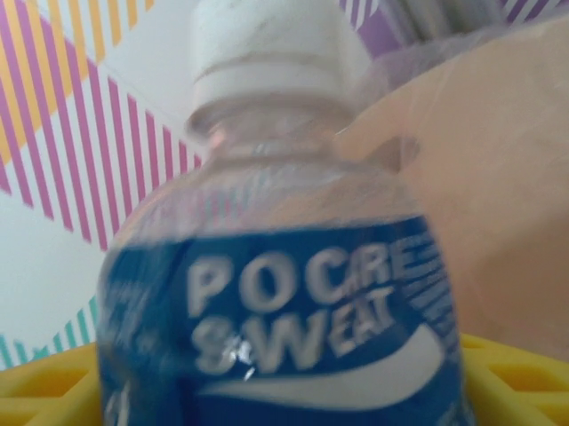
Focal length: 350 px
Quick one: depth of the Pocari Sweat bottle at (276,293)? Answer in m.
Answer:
0.055 m
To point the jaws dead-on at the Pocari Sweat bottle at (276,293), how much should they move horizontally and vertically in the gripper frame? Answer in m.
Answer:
0.002 m left, then 0.037 m up
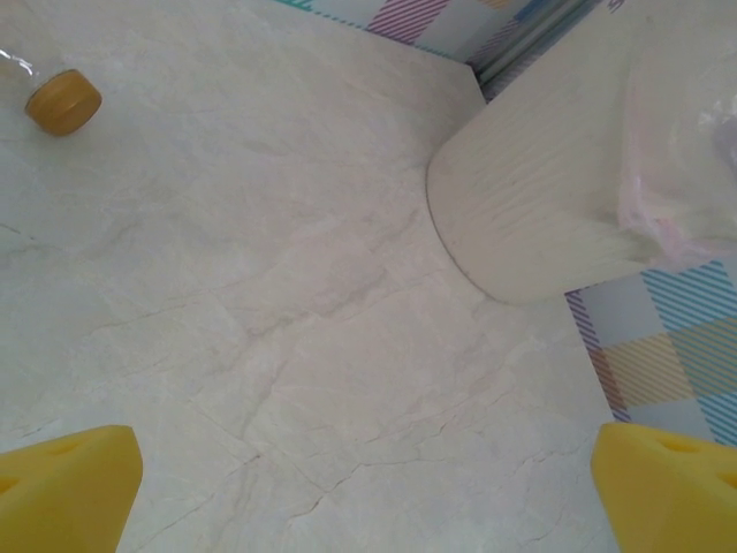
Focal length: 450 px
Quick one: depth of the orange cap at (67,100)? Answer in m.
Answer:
0.262 m
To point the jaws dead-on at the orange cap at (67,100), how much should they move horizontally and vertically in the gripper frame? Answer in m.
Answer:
0.173 m left, then 0.051 m up
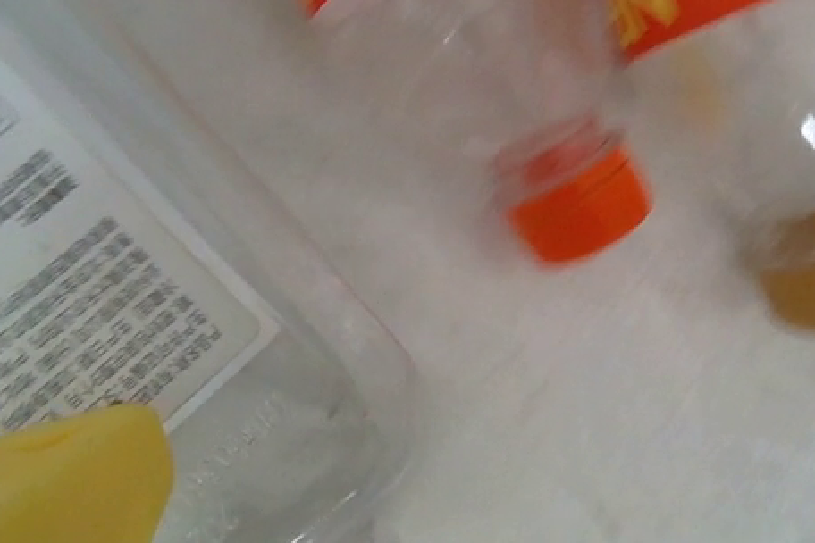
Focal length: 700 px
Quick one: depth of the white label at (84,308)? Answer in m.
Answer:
0.140 m
